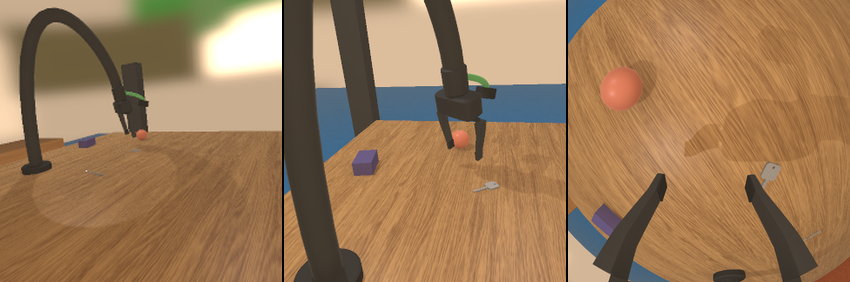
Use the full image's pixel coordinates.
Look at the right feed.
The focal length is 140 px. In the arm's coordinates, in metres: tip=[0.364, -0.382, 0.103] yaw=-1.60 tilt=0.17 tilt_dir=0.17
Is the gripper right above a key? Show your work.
Key: at (769, 172)
Spot straight below the gripper: (707, 162)
Offset right in the picture ~ 0.081 m
Offset up in the picture ~ -0.014 m
Picture right, in the arm's axes = (cos(yaw), sin(yaw)) = (cos(-1.60), sin(-1.60)) = (-0.029, -1.000)
Picture up, in the arm's axes = (-sin(yaw), cos(yaw)) = (1.000, -0.029)
Move = offset right * picture right + offset up * picture up = 0.081 * (-0.029, -1.000) + (-0.014) * (1.000, -0.029) = (-0.016, -0.081) m
Target = tip + move = (0.364, -0.382) + (-0.016, -0.081) = (0.348, -0.463) m
Length of the move = sqrt((-0.016)**2 + (-0.081)**2) = 0.083 m
Lined up (within 0.02 m)? 0.083 >= 0.02, so no
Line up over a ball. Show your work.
Ball: at (621, 88)
Spot straight below the gripper: (707, 162)
Offset right in the picture ~ -0.081 m
Offset up in the picture ~ 0.086 m
Picture right, in the arm's axes = (cos(yaw), sin(yaw)) = (cos(-1.60), sin(-1.60)) = (-0.029, -1.000)
Picture up, in the arm's axes = (-sin(yaw), cos(yaw)) = (1.000, -0.029)
Move = offset right * picture right + offset up * picture up = -0.081 * (-0.029, -1.000) + 0.086 * (1.000, -0.029) = (0.088, 0.079) m
Target = tip + move = (0.364, -0.382) + (0.088, 0.079) = (0.452, -0.303) m
Length of the move = sqrt(0.088**2 + 0.079**2) = 0.118 m
Lined up already (within 0.02 m)? 0.118 >= 0.02, so no
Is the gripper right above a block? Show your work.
Block: at (605, 220)
Spot straight below the gripper: (707, 162)
Offset right in the picture ~ -0.186 m
Offset up in the picture ~ -0.122 m
Picture right, in the arm's axes = (cos(yaw), sin(yaw)) = (cos(-1.60), sin(-1.60)) = (-0.029, -1.000)
Picture up, in the arm's axes = (-sin(yaw), cos(yaw)) = (1.000, -0.029)
Move = offset right * picture right + offset up * picture up = -0.186 * (-0.029, -1.000) + (-0.122) * (1.000, -0.029) = (-0.117, 0.190) m
Target = tip + move = (0.364, -0.382) + (-0.117, 0.190) = (0.247, -0.192) m
Length of the move = sqrt((-0.117)**2 + 0.190**2) = 0.223 m
Lined up (within 0.02 m)? 0.223 >= 0.02, so no
